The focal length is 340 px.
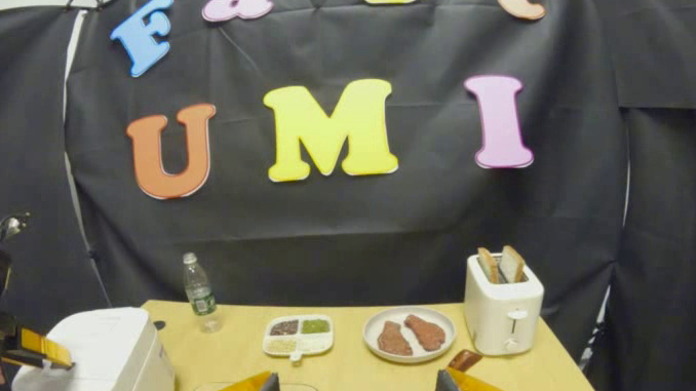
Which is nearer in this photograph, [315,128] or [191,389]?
[191,389]

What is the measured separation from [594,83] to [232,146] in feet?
3.844

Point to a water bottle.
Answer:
(199, 287)

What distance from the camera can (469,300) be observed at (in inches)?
25.94

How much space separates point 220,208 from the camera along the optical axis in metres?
0.922

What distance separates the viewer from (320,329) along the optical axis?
27.49 inches

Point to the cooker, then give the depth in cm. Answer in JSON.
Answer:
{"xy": [108, 369], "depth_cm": 30.1}

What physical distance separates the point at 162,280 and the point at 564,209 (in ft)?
4.273

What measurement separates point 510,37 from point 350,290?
1027mm

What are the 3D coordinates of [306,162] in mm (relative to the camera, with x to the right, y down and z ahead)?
(-115, -106, 913)

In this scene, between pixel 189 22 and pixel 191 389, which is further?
pixel 189 22

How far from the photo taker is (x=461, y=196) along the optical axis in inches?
34.31

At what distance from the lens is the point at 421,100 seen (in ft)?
2.881

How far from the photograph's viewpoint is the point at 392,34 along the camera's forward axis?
867mm

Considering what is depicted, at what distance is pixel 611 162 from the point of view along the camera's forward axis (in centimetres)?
81.6

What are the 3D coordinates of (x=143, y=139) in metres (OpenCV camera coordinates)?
(-0.640, -0.231, 0.885)

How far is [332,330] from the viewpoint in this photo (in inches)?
27.05

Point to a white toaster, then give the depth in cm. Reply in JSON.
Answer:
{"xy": [504, 308], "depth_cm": 50.6}

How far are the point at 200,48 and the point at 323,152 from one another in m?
0.562
